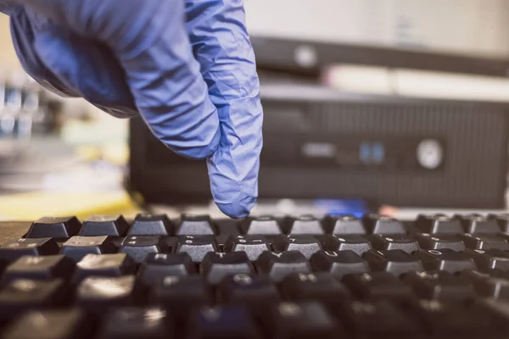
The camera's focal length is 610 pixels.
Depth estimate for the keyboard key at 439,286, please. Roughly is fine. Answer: 152mm
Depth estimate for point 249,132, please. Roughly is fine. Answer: 196mm
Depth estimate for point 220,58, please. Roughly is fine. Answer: 190mm
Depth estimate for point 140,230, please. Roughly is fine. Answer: 189mm
